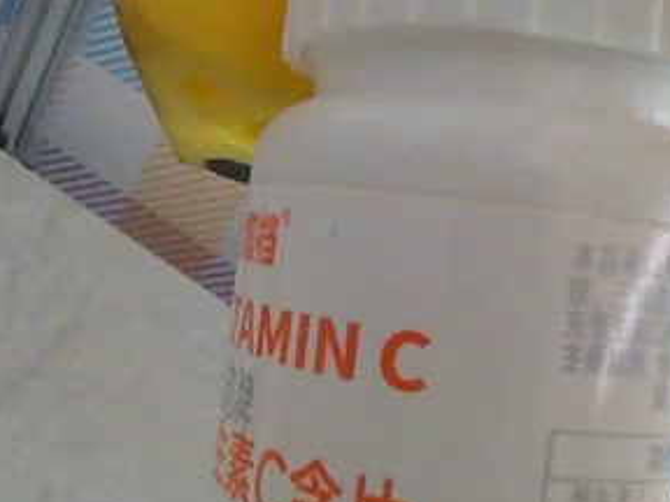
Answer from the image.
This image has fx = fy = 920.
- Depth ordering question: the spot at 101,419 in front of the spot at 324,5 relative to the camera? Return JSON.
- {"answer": false}
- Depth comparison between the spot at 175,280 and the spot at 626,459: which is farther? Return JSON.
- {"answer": "spot at 175,280"}
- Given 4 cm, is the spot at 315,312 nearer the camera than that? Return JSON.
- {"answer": false}
